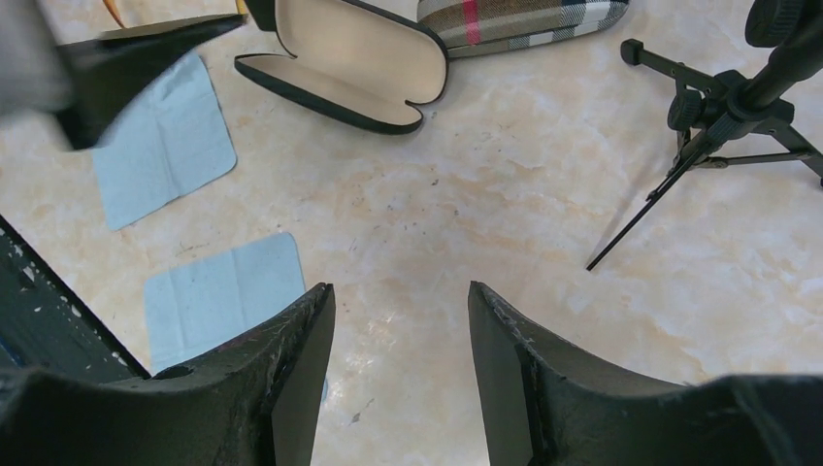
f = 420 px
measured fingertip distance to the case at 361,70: 0.26 m
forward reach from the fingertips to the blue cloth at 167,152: 0.22 m
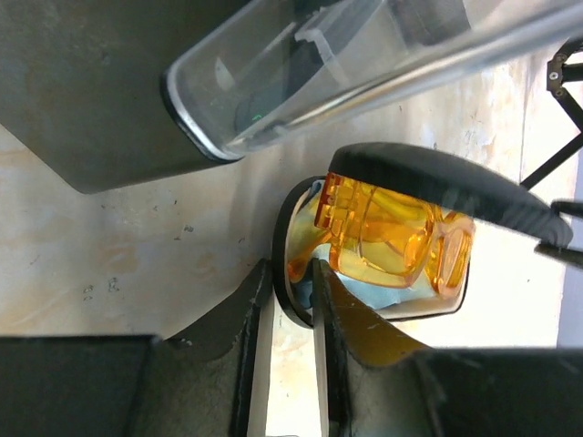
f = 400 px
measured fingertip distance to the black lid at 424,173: 0.06 m
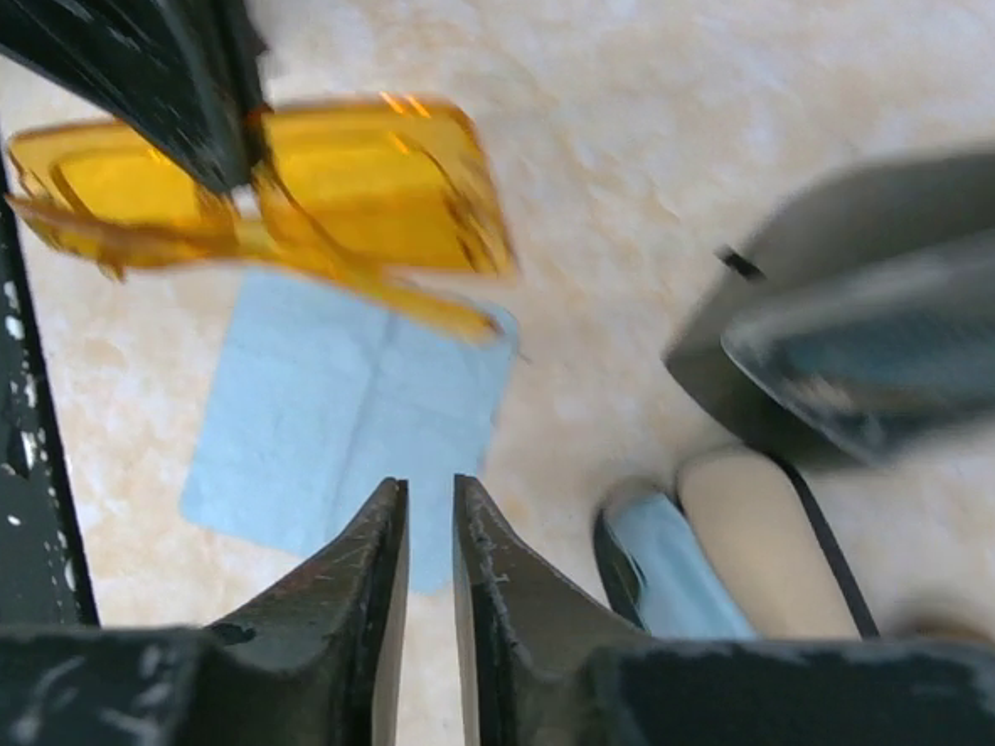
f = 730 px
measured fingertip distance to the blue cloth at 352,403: 0.20 m
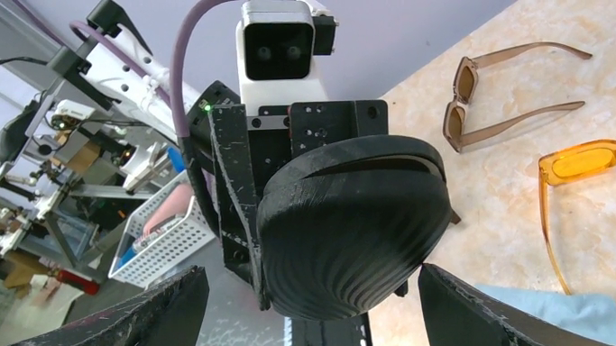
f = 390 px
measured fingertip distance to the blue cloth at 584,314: 0.29 m
